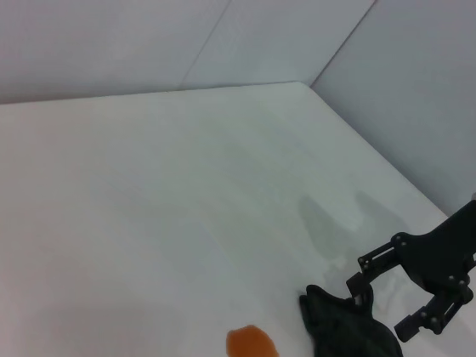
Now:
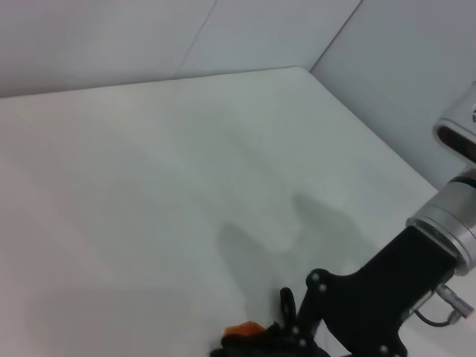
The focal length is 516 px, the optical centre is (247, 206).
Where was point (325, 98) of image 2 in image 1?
[326, 112]
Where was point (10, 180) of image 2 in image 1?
[20, 182]
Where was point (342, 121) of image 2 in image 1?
[342, 135]
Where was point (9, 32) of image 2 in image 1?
[22, 40]
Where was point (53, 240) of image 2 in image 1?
[60, 241]
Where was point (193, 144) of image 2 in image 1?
[197, 153]
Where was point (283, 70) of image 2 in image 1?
[285, 85]
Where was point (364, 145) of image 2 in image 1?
[364, 159]
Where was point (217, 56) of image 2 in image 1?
[221, 69]
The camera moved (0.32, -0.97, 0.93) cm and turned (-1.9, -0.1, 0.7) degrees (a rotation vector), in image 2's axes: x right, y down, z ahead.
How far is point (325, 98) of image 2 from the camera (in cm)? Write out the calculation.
Match in image 1: (326, 112)
Lens distortion: small
Corrected for the turn = (326, 112) rotated by (1.9, 0.1, -0.7) degrees = (326, 93)
Disparity in y = 93 - 98 = -5 px, too small to triangulate
Depth ~ 87.3 cm
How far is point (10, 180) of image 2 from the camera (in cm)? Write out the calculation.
Match in image 1: (20, 182)
Lens distortion: small
Corrected for the turn = (20, 182) rotated by (1.9, 0.1, -0.7) degrees = (20, 168)
Disparity in y = 168 - 180 = -12 px
Pixels from centre = 168 - 206 = -38 px
Depth = (focal length * move down - pixels from centre * move ahead) / disparity = (516 * (-0.97) - (-38) * 0.93) / (-12) = (-500.52 - (-35.34)) / (-12) = -465.18 / (-12) = 38.8 cm
